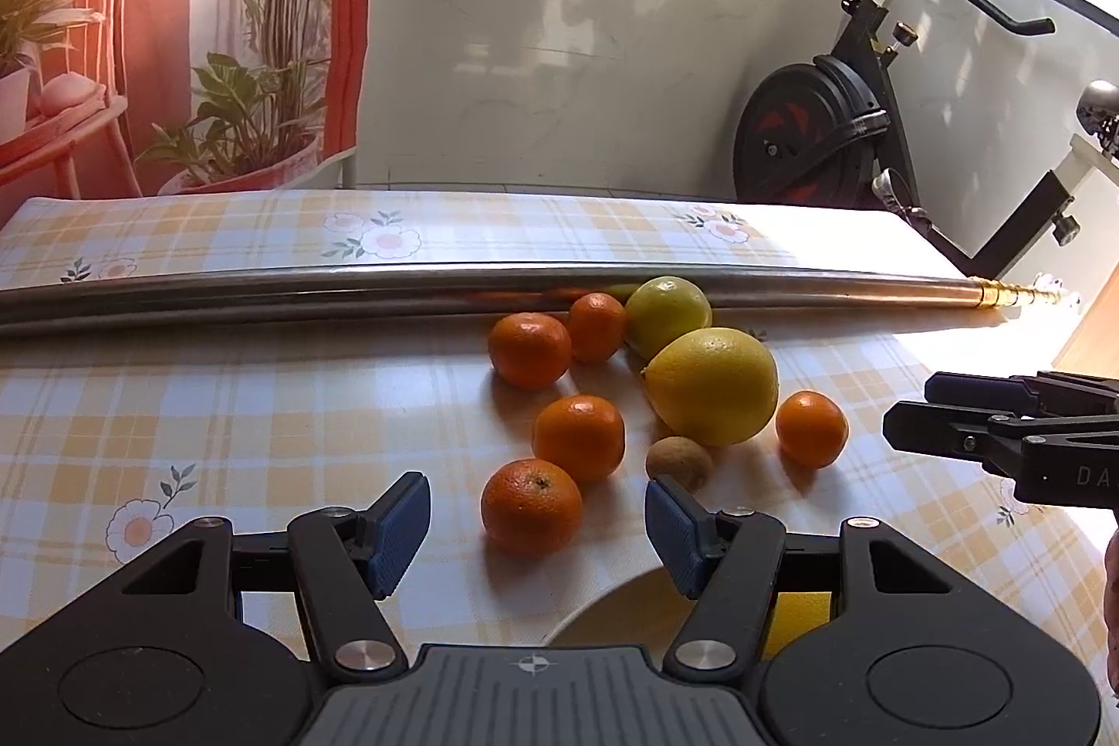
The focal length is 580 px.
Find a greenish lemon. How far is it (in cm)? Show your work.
Location: (667, 317)
Opposite edges: (623, 336), (700, 290)
Size in the image = sqrt((700 - 623)^2 + (336 - 290)^2) = 90 px
Physical size ≈ 4.7 cm
Distance from the camera = focal length * physical size / size in the image = 580 * 4.7 / 90 = 30.3 cm
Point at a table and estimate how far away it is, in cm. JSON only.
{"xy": [160, 413], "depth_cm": 22.2}
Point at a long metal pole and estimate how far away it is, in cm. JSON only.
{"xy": [238, 300], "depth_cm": 26.0}
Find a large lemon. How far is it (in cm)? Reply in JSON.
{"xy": [712, 386], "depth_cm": 24.3}
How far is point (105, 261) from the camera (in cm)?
29.0
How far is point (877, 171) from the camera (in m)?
1.018
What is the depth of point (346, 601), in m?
0.072
